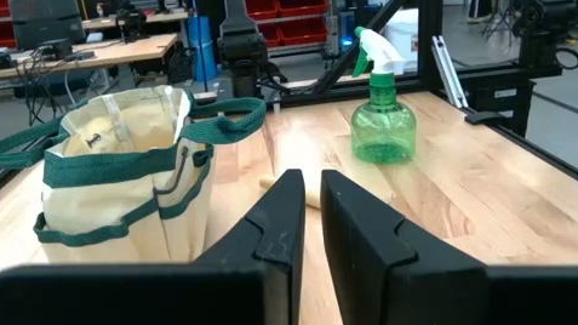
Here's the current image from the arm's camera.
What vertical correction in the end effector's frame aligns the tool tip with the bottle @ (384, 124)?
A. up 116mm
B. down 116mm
B

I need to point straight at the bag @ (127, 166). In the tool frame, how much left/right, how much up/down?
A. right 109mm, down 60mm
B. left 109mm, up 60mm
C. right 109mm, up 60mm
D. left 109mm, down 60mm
D

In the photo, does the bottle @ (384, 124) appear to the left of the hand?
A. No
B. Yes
A

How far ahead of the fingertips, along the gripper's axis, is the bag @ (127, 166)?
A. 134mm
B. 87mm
A

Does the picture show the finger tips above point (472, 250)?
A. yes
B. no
A

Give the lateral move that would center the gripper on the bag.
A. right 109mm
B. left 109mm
B

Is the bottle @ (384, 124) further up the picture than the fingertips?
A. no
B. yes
B

